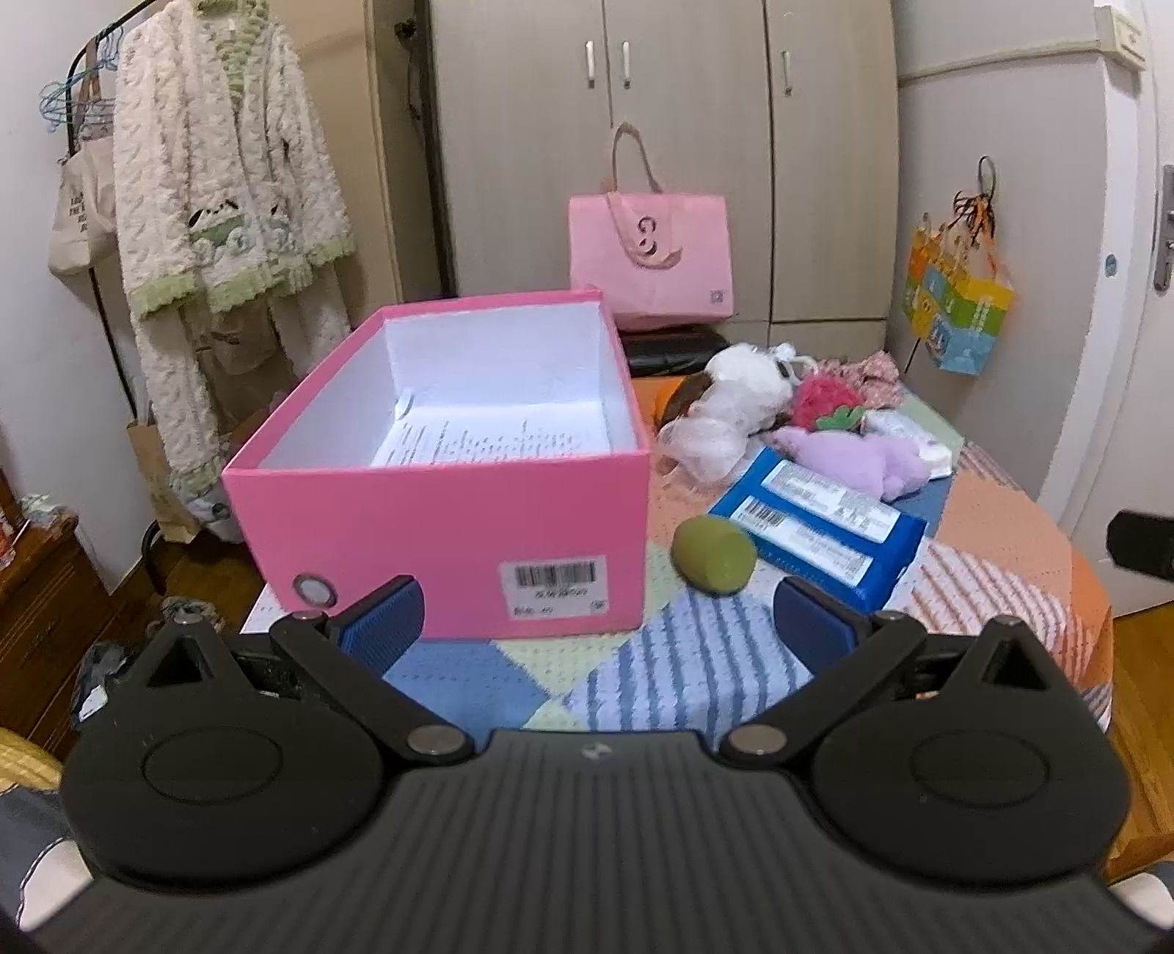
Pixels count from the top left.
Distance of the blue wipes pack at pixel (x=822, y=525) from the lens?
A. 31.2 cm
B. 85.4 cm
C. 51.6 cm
A.
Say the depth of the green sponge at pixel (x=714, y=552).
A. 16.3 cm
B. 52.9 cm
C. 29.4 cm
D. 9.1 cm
C.
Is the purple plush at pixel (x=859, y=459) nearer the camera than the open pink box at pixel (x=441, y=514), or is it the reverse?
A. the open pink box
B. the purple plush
A.
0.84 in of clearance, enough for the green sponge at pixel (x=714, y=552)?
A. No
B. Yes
A.
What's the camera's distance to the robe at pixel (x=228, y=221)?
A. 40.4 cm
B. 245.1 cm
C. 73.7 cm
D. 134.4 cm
C.
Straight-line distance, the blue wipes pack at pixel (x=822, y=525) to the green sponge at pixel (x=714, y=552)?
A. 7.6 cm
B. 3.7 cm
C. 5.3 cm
A.
